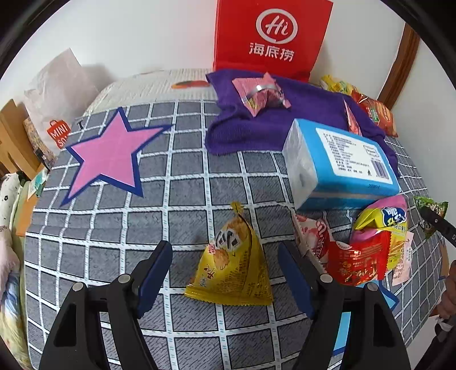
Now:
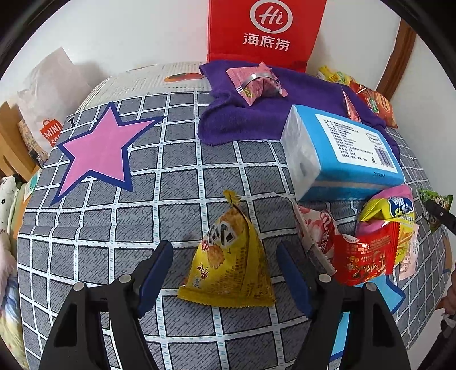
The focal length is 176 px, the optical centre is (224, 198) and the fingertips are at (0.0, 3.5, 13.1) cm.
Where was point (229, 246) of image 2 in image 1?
[234, 250]
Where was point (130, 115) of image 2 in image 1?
[139, 122]
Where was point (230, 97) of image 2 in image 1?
[236, 110]
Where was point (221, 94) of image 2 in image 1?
[228, 106]
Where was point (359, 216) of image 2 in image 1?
[354, 224]
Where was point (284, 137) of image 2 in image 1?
[285, 148]
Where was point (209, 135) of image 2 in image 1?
[216, 146]
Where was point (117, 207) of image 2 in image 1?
[128, 211]
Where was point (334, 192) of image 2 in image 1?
[331, 202]
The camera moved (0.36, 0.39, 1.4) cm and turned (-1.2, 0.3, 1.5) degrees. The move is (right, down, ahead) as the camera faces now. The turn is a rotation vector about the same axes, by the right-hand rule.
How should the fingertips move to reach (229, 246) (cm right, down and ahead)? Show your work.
Match in image 1: (234, 250)
Lens distortion: small
With the camera's turn undone = (234, 250) rotated by (1.2, -0.3, -1.5) degrees = (234, 246)
Shift in x = 234 - 229 = 5 px, too small to triangulate
Estimated depth ≈ 8.9 cm
Right of the camera = (x - centre x) × depth / focal length = (229 - 224) × 8.9 / 176 = 0.3 cm
Down from the camera = (y - centre y) × depth / focal length = (246 - 198) × 8.9 / 176 = 2.4 cm
From the fingertips = (right, down, depth) - fingertips = (0.3, 2.4, 8.9) - (0.0, 3.5, 13.1) = (0.3, -1.1, -4.2) cm
Between the fingers? no
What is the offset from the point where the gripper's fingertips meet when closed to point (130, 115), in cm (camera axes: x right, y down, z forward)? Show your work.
Match in image 1: (139, 122)
Lens distortion: too large to triangulate
Estimated depth ≈ 21.2 cm
Right of the camera ≈ -14.0 cm
Down from the camera ≈ -12.2 cm
From the fingertips = (right, down, depth) - fingertips = (-14.0, -12.2, 21.2) - (0.0, 3.5, 13.1) = (-14.0, -15.7, 8.1) cm
Between the fingers? no
